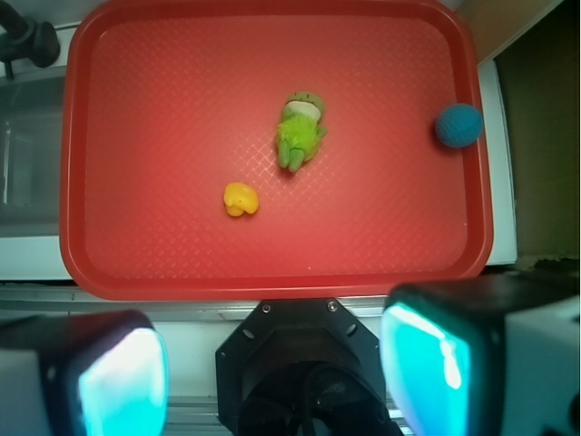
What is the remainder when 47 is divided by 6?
The remainder is 5
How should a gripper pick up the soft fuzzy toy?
Close gently around its middle and lift it slowly so the soft body isn't squashed or pulled.
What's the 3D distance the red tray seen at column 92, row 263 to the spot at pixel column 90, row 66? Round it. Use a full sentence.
The spot at pixel column 90, row 66 lies at a distance from the red tray seen at column 92, row 263 of about 20 cm.
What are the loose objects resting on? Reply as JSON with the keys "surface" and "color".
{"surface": "tray", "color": "red"}
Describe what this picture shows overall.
A red tray with a raised rim holds a small green frog-like toy, a small yellow object and a textured blue ball near the right edge. Dark robot or gripper parts with glowing cyan areas show along the bottom of the view. Part of a sink and tap can be seen on the left.
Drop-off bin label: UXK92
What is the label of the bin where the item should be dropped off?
UXK92
